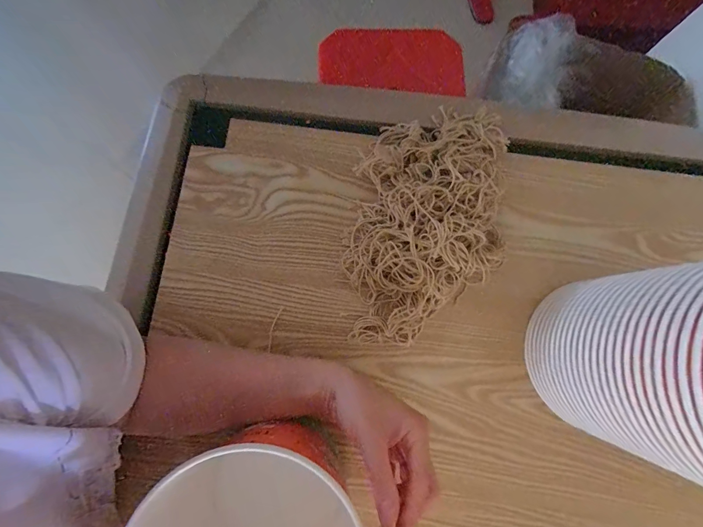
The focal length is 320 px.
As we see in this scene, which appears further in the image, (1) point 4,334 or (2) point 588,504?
(2) point 588,504

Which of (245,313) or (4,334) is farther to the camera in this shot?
(245,313)

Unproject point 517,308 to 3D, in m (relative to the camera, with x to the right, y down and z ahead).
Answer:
(0.191, 0.052, 0.368)

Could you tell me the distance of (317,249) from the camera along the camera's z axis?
37.4cm

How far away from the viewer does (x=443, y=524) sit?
32.6 centimetres

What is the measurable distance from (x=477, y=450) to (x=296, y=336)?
0.752 ft

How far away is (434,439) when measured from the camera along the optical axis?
341 millimetres

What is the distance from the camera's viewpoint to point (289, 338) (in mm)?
355

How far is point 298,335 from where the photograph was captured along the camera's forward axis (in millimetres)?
356

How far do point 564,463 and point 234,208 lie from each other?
1.504 ft

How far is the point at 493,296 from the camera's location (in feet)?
1.210

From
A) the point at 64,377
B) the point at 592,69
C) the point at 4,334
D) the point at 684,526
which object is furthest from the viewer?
the point at 592,69

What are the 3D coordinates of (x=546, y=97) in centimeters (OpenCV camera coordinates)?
(43.0, -36.7, 70.6)

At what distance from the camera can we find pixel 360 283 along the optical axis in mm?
360

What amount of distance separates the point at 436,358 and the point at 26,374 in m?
0.333

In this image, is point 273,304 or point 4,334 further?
point 273,304

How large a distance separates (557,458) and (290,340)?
312 millimetres

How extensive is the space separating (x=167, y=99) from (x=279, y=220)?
0.171m

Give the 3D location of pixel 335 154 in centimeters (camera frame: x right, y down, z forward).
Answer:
(-1.9, -13.0, 38.2)

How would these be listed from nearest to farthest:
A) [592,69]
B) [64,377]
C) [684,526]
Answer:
[64,377] < [684,526] < [592,69]

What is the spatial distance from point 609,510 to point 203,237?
0.531 m

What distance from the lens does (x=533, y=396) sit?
34.7 centimetres

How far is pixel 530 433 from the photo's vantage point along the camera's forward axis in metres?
0.343
